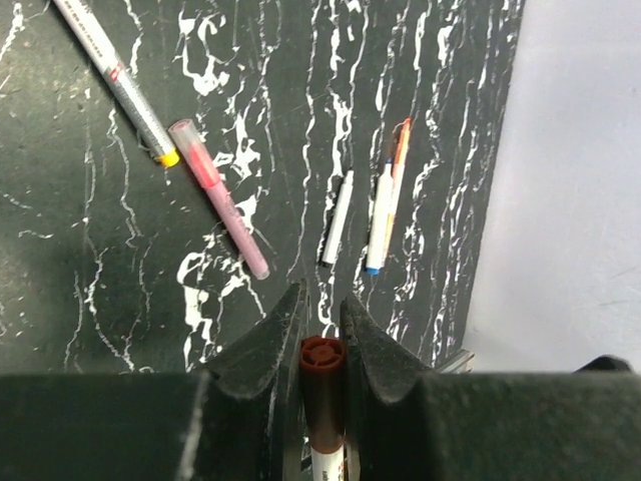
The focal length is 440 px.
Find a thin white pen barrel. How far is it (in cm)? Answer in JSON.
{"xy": [336, 232], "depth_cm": 36.1}
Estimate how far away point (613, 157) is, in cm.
60.3
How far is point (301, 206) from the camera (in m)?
0.33
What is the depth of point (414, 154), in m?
0.45
